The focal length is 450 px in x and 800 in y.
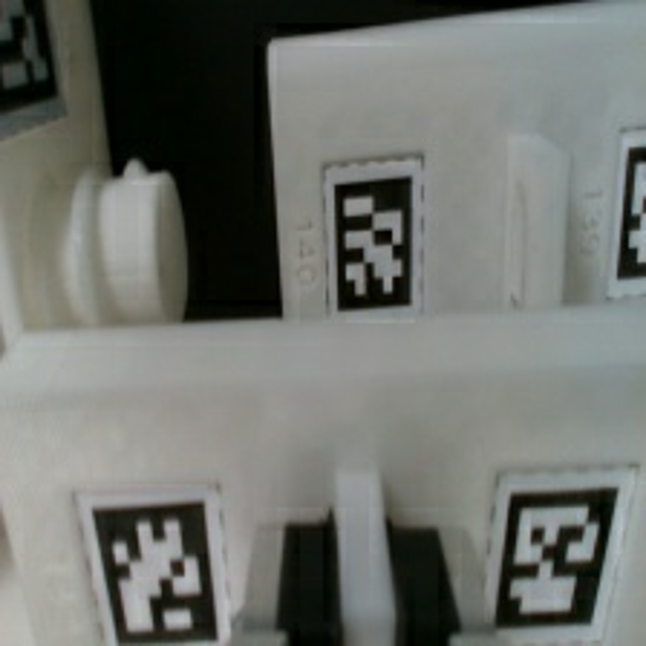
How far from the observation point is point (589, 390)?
0.234 ft

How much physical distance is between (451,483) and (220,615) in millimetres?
43

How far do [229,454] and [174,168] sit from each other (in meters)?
0.069

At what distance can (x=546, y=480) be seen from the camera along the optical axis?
0.075m

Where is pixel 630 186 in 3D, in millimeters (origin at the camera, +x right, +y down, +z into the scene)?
(76, -19, 115)

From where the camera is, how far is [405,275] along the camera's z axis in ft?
0.392

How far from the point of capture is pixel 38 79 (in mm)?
96

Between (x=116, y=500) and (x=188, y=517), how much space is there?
1.2 centimetres

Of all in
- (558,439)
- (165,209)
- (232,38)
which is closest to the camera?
(558,439)

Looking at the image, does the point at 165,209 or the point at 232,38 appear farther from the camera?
the point at 232,38

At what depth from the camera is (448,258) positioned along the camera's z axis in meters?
0.118

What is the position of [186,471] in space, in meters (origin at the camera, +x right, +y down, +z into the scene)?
(-0.023, 0.014, 0.074)

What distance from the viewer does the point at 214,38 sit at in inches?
4.70

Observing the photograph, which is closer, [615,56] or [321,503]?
[321,503]

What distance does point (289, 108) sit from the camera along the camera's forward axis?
0.365 feet

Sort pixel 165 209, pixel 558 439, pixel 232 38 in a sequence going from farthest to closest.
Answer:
pixel 232 38
pixel 165 209
pixel 558 439

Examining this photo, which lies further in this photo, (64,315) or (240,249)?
(240,249)

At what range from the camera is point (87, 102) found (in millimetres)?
114

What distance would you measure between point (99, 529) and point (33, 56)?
5.8 centimetres

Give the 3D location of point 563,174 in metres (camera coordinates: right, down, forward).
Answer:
(0.050, -0.017, 0.096)

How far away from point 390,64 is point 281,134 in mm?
28

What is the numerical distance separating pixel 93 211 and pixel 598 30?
0.116 metres

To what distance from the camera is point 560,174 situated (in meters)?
0.096
